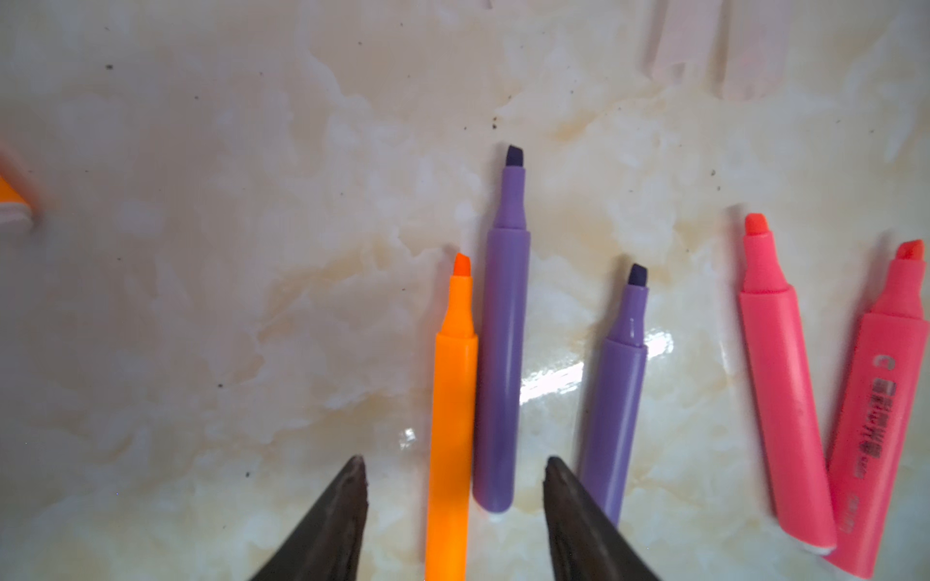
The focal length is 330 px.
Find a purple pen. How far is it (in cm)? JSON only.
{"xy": [508, 236], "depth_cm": 10.8}
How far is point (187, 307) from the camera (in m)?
0.119
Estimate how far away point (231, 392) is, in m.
0.122
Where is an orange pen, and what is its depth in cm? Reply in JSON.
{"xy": [457, 340], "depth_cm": 11.0}
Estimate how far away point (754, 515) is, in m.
0.133
